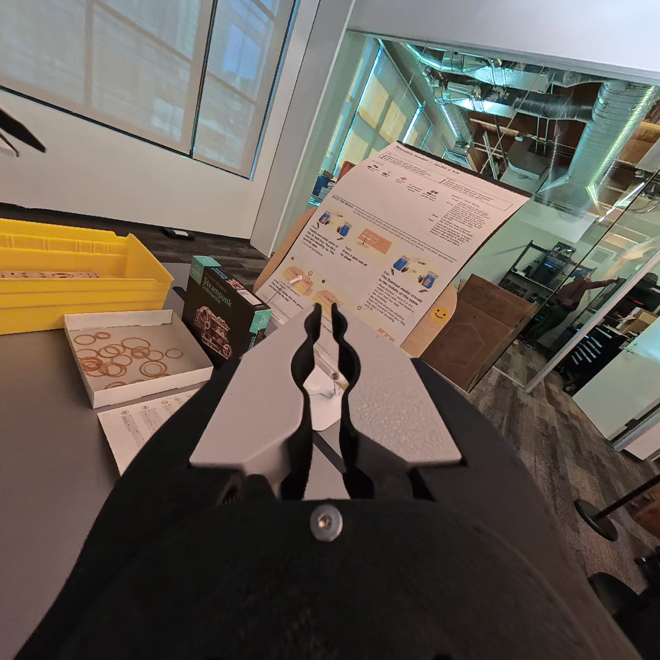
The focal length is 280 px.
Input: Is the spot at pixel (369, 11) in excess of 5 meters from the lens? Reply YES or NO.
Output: NO.
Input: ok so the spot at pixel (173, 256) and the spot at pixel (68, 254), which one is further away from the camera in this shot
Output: As for the spot at pixel (173, 256) and the spot at pixel (68, 254), the farther away is the spot at pixel (173, 256).
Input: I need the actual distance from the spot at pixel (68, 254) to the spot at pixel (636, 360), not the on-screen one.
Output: Measured in 3D, the distance from the spot at pixel (68, 254) to the spot at pixel (636, 360) is 5.04 meters.
